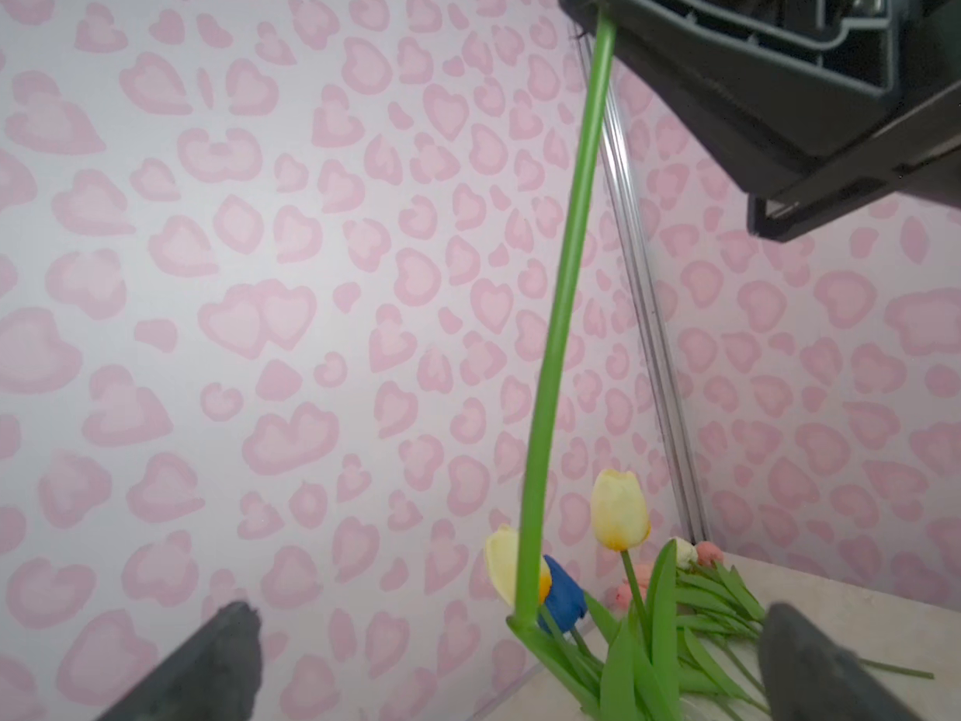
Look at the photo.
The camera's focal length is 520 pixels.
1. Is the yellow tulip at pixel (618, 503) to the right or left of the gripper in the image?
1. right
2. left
1. right
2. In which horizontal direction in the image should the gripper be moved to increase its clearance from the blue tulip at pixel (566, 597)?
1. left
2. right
1. left
